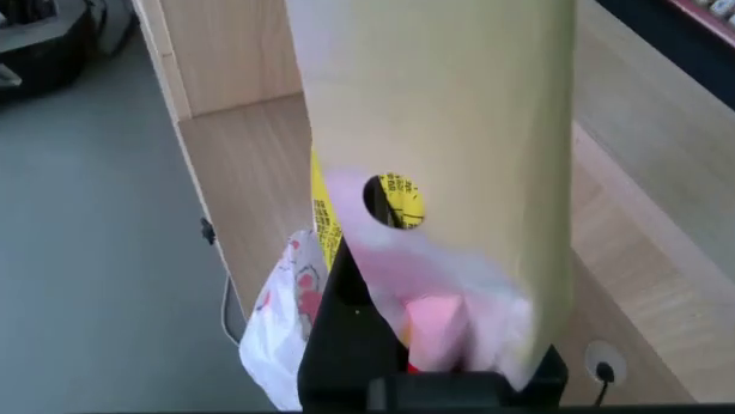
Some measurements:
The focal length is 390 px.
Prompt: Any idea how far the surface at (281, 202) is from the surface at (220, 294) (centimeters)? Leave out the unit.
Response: 71.4

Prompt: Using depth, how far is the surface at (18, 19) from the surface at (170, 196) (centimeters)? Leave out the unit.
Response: 79.0

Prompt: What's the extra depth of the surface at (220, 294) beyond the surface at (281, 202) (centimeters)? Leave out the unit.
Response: 59.1

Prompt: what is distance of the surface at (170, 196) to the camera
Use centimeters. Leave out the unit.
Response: 125.6

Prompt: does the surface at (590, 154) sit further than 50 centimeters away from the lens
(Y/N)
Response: N

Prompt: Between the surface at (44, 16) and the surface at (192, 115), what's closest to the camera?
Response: surface at (192, 115)

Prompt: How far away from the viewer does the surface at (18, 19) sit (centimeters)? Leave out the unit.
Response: 128.9

